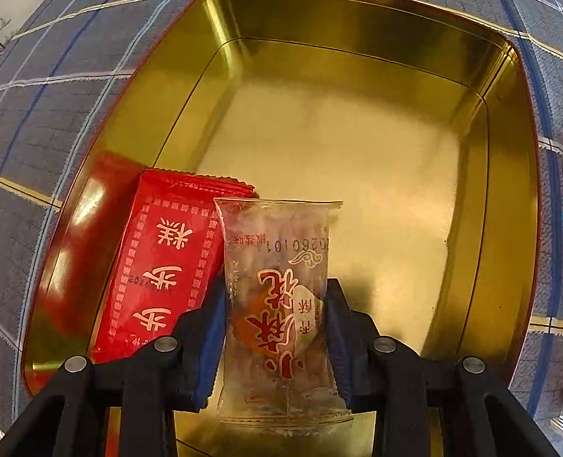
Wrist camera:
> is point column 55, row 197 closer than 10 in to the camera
yes
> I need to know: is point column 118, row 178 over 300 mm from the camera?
no
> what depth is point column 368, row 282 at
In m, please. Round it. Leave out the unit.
0.13
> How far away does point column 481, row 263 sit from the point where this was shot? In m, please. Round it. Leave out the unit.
0.12
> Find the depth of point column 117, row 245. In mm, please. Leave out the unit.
142
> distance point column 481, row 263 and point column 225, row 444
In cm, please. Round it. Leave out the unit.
15
